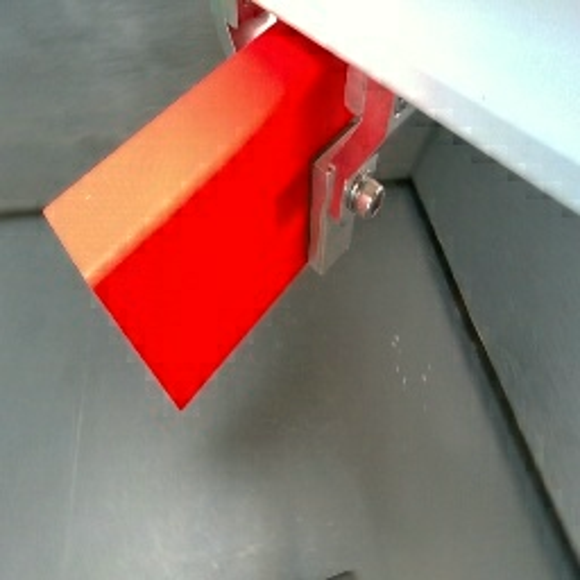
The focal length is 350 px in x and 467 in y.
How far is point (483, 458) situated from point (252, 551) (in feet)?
0.45

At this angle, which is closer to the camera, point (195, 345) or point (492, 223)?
point (195, 345)

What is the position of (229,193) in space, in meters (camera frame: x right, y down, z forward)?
(-0.014, -0.019, 0.093)

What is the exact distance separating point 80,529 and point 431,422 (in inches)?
7.77

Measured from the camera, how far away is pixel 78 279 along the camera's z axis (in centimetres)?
24.2

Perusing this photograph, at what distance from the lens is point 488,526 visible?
0.619 ft

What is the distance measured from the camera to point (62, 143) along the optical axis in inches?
10.00

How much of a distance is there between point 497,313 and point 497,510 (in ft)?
0.29

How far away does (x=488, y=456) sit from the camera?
206mm

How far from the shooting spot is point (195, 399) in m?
0.21

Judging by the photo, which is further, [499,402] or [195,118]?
[499,402]

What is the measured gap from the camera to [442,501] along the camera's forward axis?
0.633ft

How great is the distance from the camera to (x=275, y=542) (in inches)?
7.04

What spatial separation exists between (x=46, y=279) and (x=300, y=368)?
17.9 cm

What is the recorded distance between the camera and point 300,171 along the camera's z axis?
0.11 m

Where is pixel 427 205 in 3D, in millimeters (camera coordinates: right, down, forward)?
(115, -51, 282)

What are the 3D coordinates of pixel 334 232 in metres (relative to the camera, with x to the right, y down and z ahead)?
(0.018, -0.015, 0.127)

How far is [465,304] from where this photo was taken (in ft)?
0.79

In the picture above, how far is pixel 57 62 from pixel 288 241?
0.750 ft

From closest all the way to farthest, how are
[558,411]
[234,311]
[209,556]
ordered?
[234,311]
[209,556]
[558,411]

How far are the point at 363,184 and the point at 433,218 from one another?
0.19 meters

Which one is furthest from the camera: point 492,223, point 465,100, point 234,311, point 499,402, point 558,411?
point 492,223
